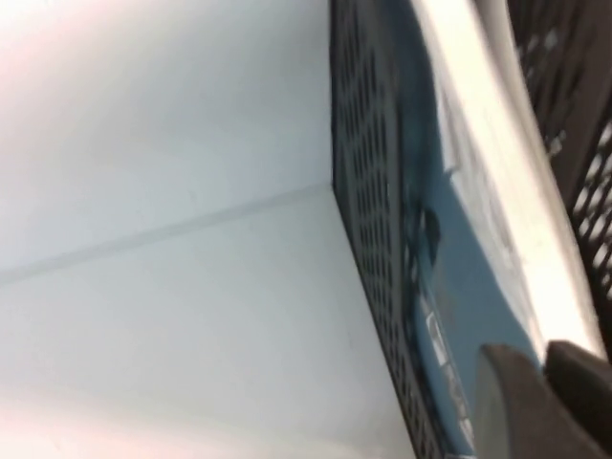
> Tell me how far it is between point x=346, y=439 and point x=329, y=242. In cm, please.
16.1
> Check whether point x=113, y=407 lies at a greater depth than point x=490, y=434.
yes
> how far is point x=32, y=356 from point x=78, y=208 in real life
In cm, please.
13.5
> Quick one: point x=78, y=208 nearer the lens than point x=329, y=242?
yes
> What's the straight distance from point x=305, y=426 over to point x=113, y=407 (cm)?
15.0
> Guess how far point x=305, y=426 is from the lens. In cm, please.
44.7
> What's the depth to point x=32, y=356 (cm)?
46.9
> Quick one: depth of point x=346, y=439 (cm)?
44.3
